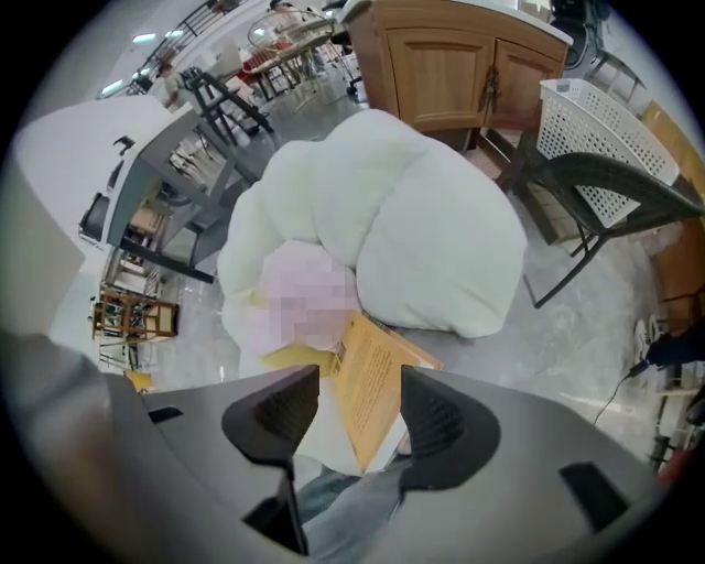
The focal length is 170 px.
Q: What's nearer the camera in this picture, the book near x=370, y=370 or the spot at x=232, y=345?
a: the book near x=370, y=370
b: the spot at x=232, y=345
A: a
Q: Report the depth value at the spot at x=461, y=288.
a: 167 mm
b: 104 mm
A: a
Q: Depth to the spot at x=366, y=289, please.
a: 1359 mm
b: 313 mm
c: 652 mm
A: b
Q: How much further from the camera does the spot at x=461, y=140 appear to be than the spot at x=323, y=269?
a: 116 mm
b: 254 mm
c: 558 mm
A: b
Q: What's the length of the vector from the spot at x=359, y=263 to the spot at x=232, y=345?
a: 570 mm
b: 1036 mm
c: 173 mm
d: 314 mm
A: b
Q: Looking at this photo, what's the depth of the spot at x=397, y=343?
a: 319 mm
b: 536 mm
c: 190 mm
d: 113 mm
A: c
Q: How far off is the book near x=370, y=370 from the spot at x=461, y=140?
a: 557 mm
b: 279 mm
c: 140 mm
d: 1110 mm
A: d
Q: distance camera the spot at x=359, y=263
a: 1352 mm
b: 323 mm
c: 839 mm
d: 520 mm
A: b
